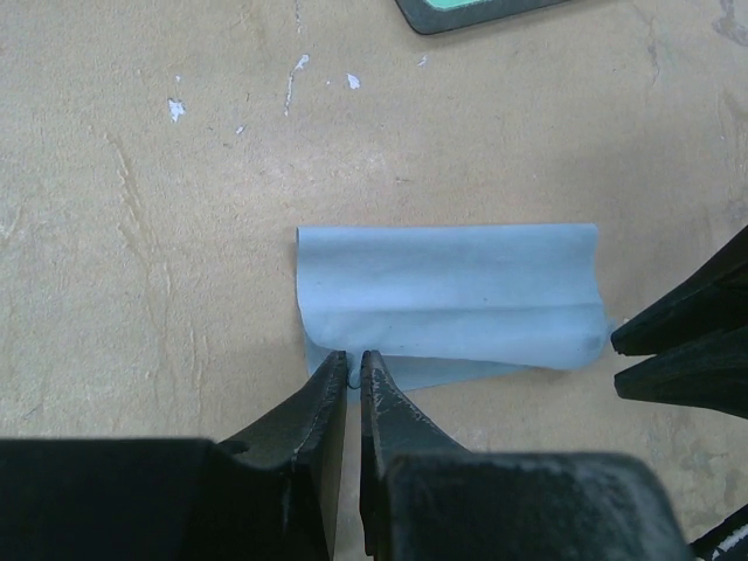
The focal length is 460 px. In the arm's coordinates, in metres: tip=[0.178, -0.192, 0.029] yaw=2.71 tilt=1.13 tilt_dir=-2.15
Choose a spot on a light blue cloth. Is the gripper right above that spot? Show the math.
Light blue cloth: at (458, 303)
Where the gripper would land: (342, 365)
Error right in the picture ~ 0.046 m
Error up in the picture ~ 0.025 m
Picture right, in the arm's axes = (cos(yaw), sin(yaw)) = (cos(2.71), sin(2.71)) = (-0.908, 0.418)
Picture up, in the arm's axes = (-sin(yaw), cos(yaw)) = (-0.418, -0.908)
Move = error right * picture right + error up * picture up = 0.046 * (-0.908, 0.418) + 0.025 * (-0.418, -0.908) = (-0.052, -0.003) m
Target = tip + move = (0.178, -0.192) + (-0.052, -0.003) = (0.126, -0.195) m
Length of the move = sqrt((-0.052)**2 + (-0.003)**2) = 0.052 m
Lined up (within 0.02 m)? 0.052 >= 0.02, so no
